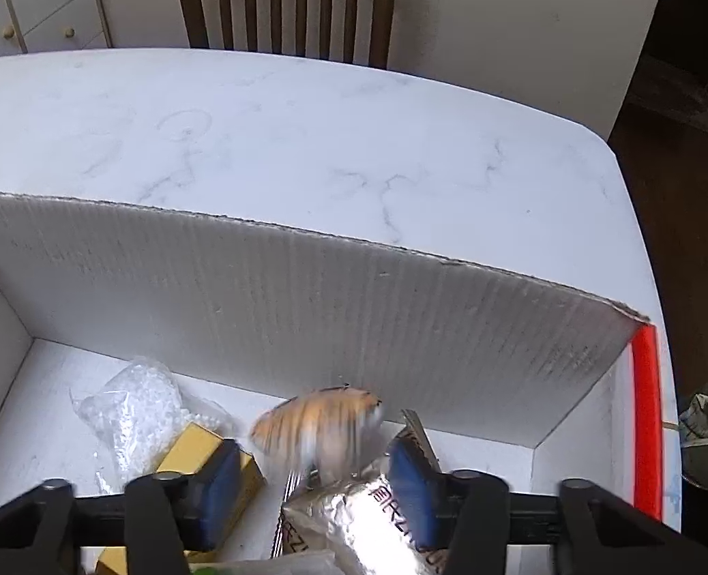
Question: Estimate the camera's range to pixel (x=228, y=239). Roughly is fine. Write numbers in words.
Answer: Six inches

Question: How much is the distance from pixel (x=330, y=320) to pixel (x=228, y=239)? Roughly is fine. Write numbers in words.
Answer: Two inches

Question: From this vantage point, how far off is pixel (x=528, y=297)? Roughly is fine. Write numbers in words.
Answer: Six inches

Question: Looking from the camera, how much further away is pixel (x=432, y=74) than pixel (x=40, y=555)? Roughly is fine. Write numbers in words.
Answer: Forty-one inches

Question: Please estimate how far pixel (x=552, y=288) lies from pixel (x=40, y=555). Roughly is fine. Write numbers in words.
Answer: Six inches

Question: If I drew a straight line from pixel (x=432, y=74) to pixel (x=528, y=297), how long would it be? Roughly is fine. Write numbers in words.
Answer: Forty-two inches

